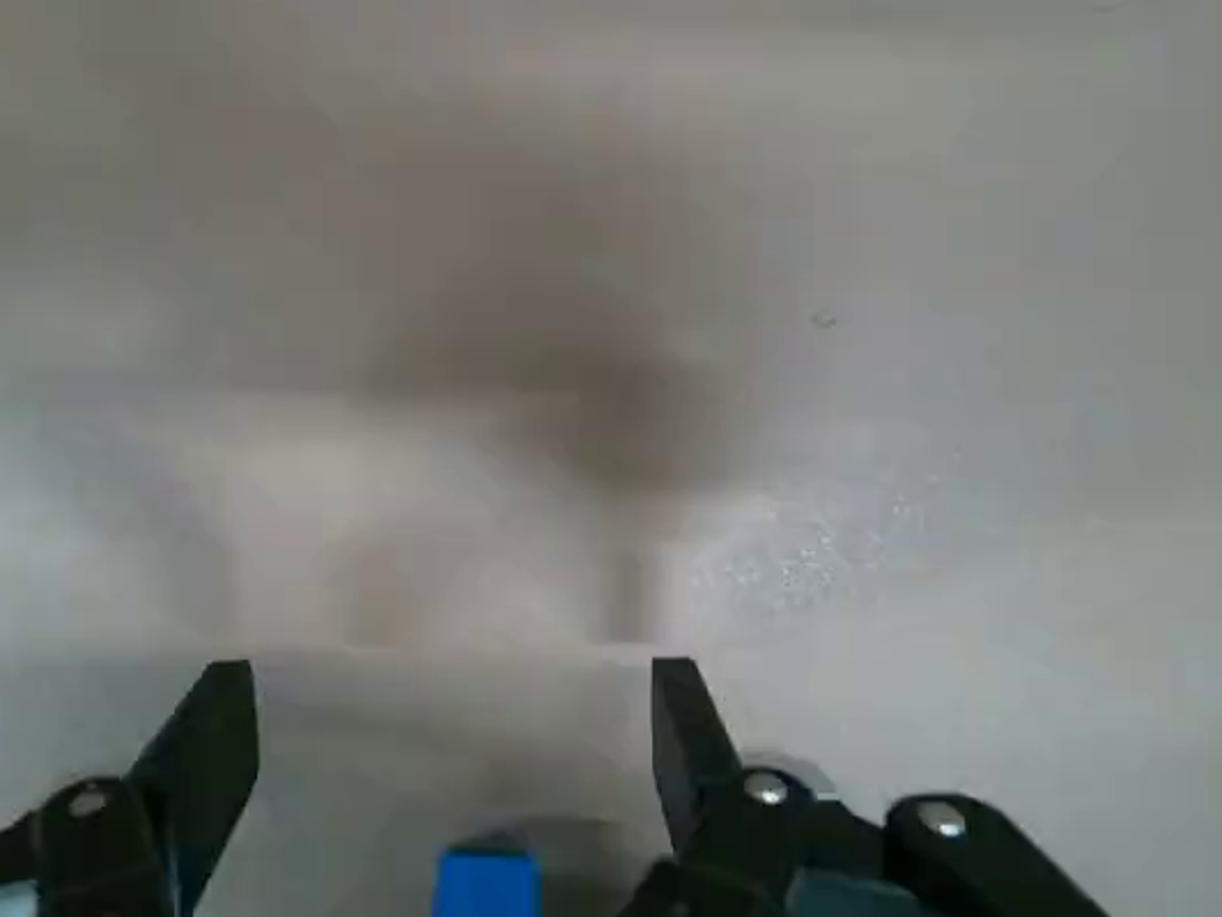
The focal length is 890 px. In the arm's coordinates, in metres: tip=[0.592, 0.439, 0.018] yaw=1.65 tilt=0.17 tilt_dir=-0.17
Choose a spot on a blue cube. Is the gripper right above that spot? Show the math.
Blue cube: at (488, 885)
Spot straight below the gripper: (464, 647)
Error right in the picture ≈ 0.005 m
Error up in the picture ≈ -0.043 m
Picture right, in the arm's axes = (cos(yaw), sin(yaw)) = (cos(1.65), sin(1.65)) = (-0.079, 0.997)
Picture up, in the arm's axes = (-sin(yaw), cos(yaw)) = (-0.997, -0.079)
Move = error right * picture right + error up * picture up = 0.005 * (-0.079, 0.997) + (-0.043) * (-0.997, -0.079) = (0.042, 0.008) m
New position = tip + move = (0.592, 0.439) + (0.042, 0.008) = (0.634, 0.447) m
Distance to move = sqrt(0.042^2 + 0.008^2) = 0.043 m
Lined up (within 0.02 m)? 0.043 >= 0.02, so no
